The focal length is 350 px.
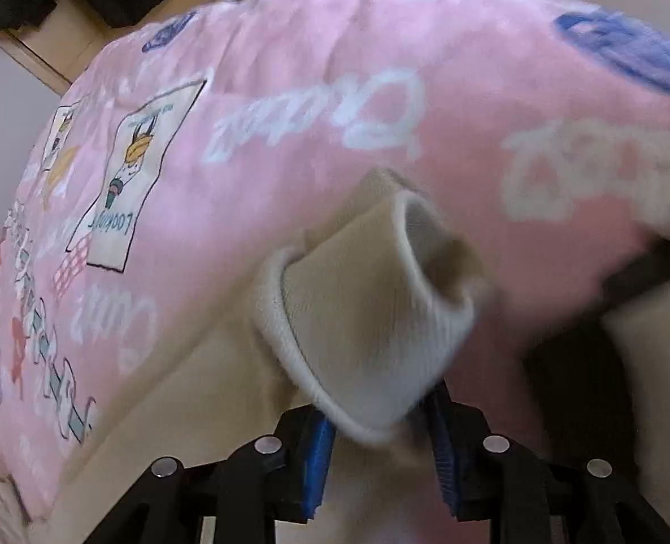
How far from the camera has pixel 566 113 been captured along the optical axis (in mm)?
132

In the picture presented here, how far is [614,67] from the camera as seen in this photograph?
0.412 ft

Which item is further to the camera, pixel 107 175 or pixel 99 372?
pixel 107 175

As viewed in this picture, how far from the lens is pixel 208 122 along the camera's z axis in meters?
0.273

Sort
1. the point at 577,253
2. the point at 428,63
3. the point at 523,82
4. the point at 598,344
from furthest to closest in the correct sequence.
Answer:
the point at 428,63
the point at 523,82
the point at 577,253
the point at 598,344

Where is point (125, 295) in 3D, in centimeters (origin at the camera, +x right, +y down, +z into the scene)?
(-17.8, 1.6, 25.3)

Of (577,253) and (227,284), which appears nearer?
(577,253)

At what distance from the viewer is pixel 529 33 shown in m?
0.161

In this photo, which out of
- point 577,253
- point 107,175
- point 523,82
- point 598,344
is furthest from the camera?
point 107,175

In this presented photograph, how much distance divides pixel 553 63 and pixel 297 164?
16.8 centimetres

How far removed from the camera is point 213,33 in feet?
1.163

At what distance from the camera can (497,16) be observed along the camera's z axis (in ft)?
0.585

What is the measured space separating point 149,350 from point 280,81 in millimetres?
225

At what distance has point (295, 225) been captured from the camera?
0.622 ft

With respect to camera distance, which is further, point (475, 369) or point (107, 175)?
point (107, 175)

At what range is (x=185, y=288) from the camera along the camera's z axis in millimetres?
217

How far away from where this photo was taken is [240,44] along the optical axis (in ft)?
1.003

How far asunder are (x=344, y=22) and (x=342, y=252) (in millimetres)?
247

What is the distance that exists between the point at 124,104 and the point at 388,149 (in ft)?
1.552

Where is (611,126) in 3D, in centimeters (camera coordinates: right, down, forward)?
(12.9, -7.5, 11.7)

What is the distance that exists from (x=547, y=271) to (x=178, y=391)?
19.8 centimetres

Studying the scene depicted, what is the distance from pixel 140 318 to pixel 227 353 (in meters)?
0.113

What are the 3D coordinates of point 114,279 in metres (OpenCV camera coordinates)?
(-0.200, 0.003, 0.268)
